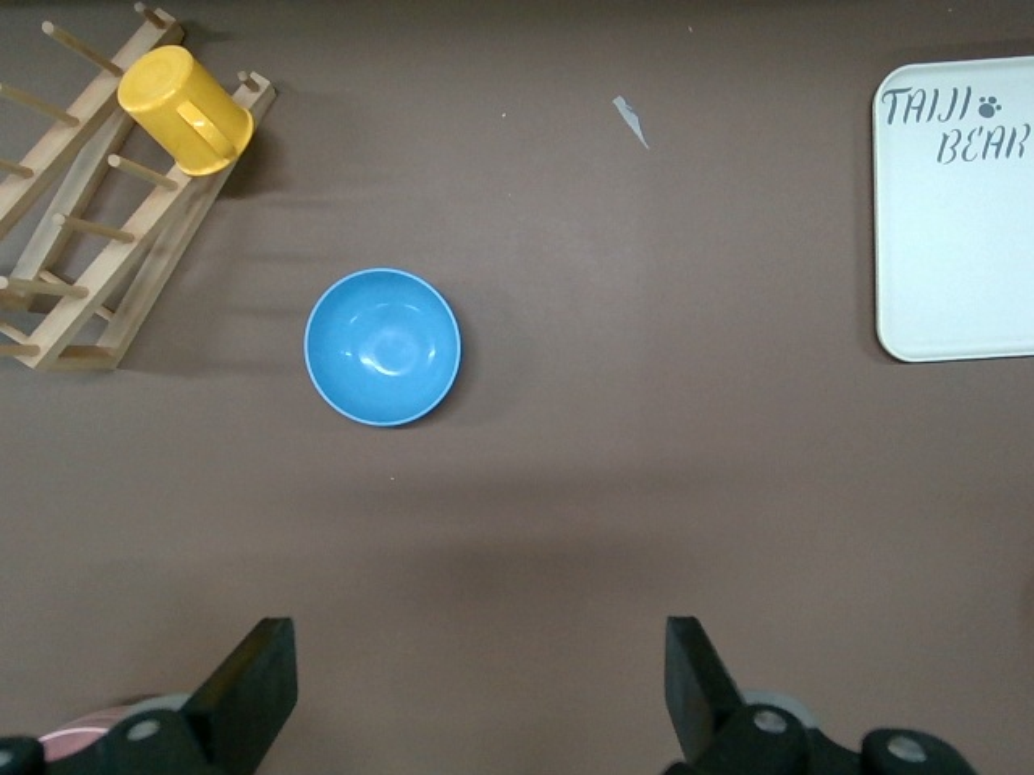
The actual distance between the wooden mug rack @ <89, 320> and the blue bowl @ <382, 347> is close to 27.8 cm.
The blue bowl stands 3.8 cm high.
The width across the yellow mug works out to 6.4 cm.
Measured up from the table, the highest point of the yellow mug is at 11.7 cm.
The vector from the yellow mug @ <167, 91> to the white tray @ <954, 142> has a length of 65.8 cm.
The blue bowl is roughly 13.5 cm across.
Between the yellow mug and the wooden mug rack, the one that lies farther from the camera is the wooden mug rack.
